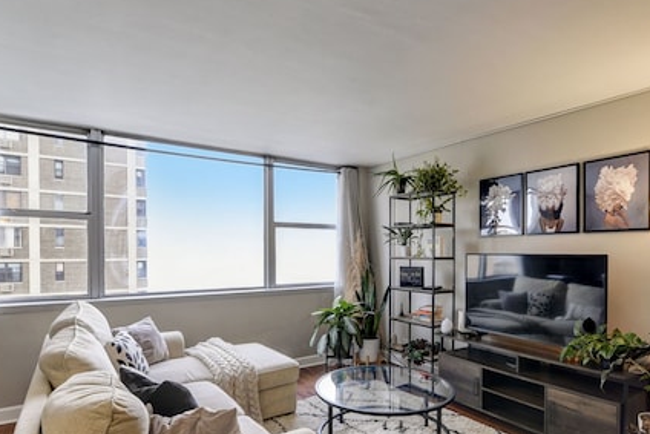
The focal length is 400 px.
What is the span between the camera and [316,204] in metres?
4.89

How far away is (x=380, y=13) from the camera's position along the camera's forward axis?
1857 millimetres

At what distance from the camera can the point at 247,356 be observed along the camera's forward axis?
3158 mm

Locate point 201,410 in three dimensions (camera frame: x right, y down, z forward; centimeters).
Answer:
(-43, 68, 136)

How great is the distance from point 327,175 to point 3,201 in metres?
3.09

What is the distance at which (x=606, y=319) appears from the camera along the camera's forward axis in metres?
2.41

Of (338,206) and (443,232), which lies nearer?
(443,232)

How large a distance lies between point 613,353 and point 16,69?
382 centimetres

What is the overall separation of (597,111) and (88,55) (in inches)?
129

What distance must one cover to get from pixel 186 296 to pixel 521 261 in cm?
303

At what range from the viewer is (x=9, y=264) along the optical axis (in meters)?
3.33

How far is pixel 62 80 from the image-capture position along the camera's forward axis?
105 inches

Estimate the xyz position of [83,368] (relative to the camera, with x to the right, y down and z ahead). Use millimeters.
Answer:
(-980, 628, 1632)

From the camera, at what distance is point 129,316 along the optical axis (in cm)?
363

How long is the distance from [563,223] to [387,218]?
6.77 feet

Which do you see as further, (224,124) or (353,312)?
(353,312)

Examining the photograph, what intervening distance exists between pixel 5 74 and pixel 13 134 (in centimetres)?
104

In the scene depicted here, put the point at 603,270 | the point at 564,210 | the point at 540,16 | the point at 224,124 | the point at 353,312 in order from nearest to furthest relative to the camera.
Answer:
the point at 540,16 → the point at 603,270 → the point at 564,210 → the point at 224,124 → the point at 353,312

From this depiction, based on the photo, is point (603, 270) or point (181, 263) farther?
point (181, 263)

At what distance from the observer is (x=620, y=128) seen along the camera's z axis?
107 inches

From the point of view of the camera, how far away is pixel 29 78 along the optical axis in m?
2.64

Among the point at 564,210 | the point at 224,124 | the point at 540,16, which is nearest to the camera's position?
the point at 540,16

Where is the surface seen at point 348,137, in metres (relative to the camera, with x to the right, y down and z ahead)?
(0.24, -0.72, 3.81)
